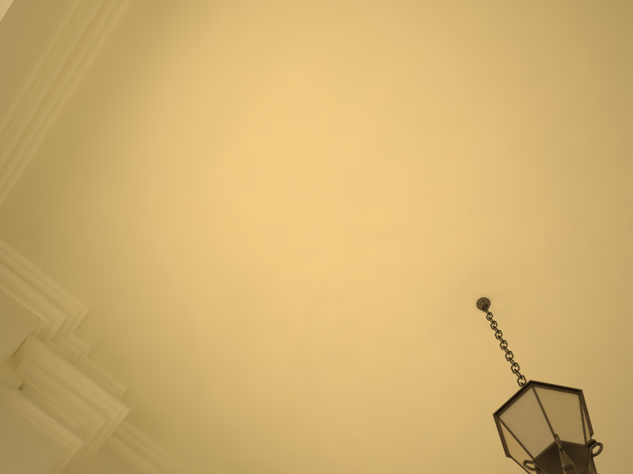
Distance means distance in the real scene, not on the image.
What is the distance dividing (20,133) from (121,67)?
871 mm

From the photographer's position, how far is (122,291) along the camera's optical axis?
5.27 metres

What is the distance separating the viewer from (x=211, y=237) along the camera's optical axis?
511 cm

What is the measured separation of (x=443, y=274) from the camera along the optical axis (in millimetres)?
5033

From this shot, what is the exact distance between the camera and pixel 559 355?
5.10 metres

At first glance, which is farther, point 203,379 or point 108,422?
point 203,379

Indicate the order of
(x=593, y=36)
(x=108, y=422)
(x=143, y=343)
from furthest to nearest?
(x=143, y=343)
(x=108, y=422)
(x=593, y=36)

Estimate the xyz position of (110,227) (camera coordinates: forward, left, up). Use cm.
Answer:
(516, 161, 7)

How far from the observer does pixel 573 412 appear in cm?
301

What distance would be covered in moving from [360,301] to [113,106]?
7.66 ft

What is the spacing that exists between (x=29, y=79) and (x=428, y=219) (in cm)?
297

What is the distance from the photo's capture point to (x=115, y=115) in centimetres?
497

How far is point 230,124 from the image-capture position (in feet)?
16.1

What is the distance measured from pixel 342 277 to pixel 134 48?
2.22m

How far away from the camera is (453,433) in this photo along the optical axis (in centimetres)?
532

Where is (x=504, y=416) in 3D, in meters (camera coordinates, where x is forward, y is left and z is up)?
(3.17, -0.93, -0.88)

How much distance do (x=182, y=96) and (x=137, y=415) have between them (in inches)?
105

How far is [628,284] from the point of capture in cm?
494

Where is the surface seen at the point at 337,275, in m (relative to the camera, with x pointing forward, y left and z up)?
(5.10, -0.16, -0.30)

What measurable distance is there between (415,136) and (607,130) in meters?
1.31

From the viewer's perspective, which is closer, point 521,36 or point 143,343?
point 521,36

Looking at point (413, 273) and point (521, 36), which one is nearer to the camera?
point (521, 36)

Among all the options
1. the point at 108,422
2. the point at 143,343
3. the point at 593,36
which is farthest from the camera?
the point at 143,343
